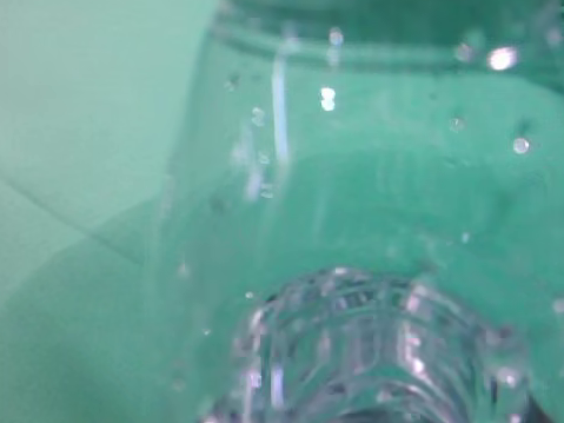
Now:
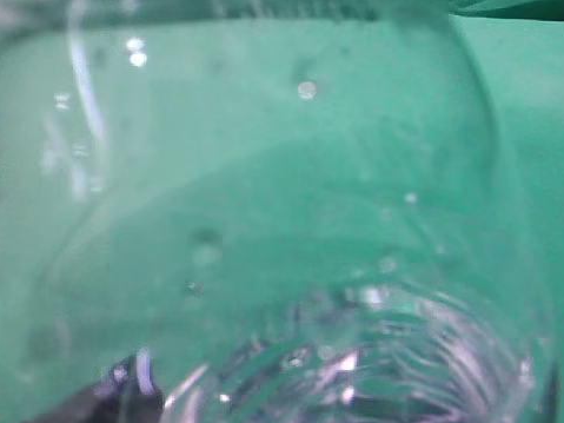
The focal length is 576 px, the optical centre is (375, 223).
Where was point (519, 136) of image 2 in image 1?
out of view
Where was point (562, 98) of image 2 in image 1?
out of view
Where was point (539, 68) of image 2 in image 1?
out of view
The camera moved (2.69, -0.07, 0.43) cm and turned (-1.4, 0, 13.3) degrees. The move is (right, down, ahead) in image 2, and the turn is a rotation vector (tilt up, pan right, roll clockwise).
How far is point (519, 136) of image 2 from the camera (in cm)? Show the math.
Same point in image 1: out of view, so can't triangulate
Depth by eye ≈ 31.0 cm
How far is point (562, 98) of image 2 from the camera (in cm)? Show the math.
Same point in image 1: out of view, so can't triangulate
Depth by eye ≈ 33.5 cm
